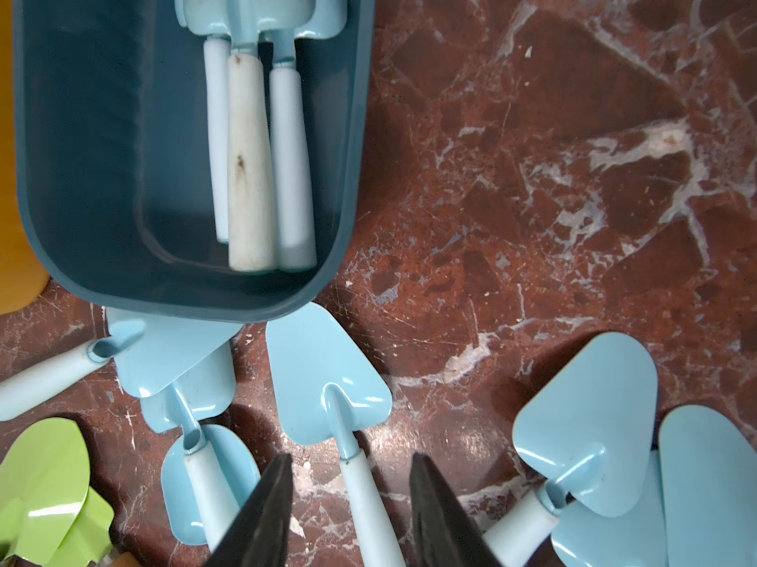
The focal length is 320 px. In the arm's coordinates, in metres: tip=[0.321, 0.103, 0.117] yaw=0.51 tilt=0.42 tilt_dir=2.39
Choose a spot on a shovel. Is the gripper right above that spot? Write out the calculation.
Shovel: pixel (582, 433)
Where the gripper would land: (376, 357)
Offset right in the image ≈ 0.115 m
Offset up in the image ≈ -0.030 m
Image right, in the arm's axes = (cos(yaw), sin(yaw)) = (cos(0.51), sin(0.51)) = (0.873, 0.488)
Image up, in the arm's axes = (-sin(yaw), cos(yaw)) = (-0.488, 0.873)
Move = offset right × image right + offset up × image up = 0.115 × (0.873, 0.488) + (-0.030) × (-0.488, 0.873) = (0.115, 0.030) m
Goal = tip + move = (0.321, 0.103) + (0.115, 0.030) = (0.436, 0.133) m
Length of the move = √(0.115² + 0.030²) = 0.119 m
Lined up (within 0.02 m)? 0.119 ≥ 0.02, so no
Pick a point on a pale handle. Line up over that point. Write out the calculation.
Pale handle: pixel (250, 184)
Where the gripper would land: (376, 357)
Offset right in the image ≈ -0.062 m
Offset up in the image ≈ 0.093 m
Image right, in the arm's axes = (cos(yaw), sin(yaw)) = (cos(0.51), sin(0.51)) = (0.873, 0.488)
Image up, in the arm's axes = (-sin(yaw), cos(yaw)) = (-0.488, 0.873)
Move = offset right × image right + offset up × image up = -0.062 × (0.873, 0.488) + 0.093 × (-0.488, 0.873) = (-0.100, 0.051) m
Goal = tip + move = (0.321, 0.103) + (-0.100, 0.051) = (0.221, 0.154) m
Length of the move = √((-0.100)² + 0.051²) = 0.112 m
Lined up before moving (within 0.02 m)? 0.112 ≥ 0.02, so no
